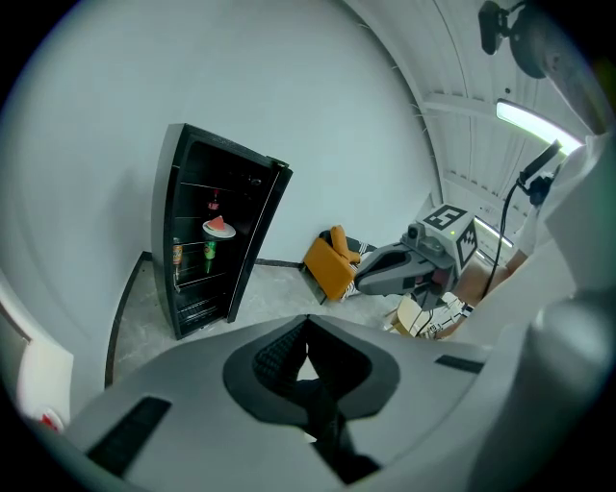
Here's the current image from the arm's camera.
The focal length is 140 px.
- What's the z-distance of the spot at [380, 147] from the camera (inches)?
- 50.1in
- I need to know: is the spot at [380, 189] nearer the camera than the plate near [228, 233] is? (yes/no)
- no
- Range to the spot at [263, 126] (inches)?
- 30.3in
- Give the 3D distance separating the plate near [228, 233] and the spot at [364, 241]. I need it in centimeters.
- 187.8cm
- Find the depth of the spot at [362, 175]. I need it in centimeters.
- 139.6cm
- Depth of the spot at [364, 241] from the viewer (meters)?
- 2.058m
